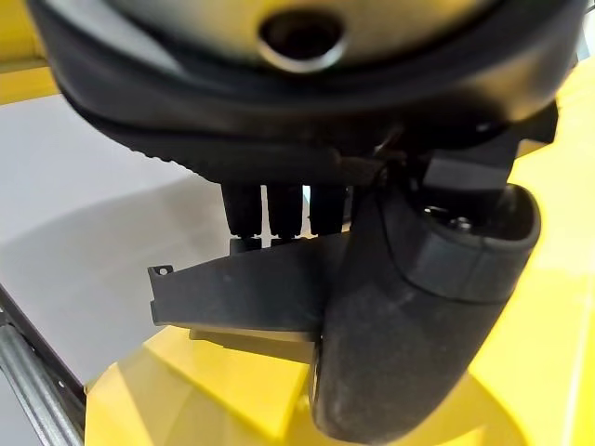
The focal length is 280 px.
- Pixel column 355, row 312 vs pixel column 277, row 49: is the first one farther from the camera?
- Yes.
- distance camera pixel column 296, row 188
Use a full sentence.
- The camera's distance to pixel column 296, row 188 comes out to 13.1 cm.
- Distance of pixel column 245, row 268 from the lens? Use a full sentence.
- From the viewpoint of this photo, pixel column 245, row 268 is 10.3 cm away.
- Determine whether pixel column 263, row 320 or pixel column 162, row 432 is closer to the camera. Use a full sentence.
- Looking at pixel column 263, row 320 and pixel column 162, row 432, what sits nearer the lens is pixel column 263, row 320.
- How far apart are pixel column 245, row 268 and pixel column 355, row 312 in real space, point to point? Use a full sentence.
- From pixel column 245, row 268 to pixel column 355, row 312 it is 4.6 cm.
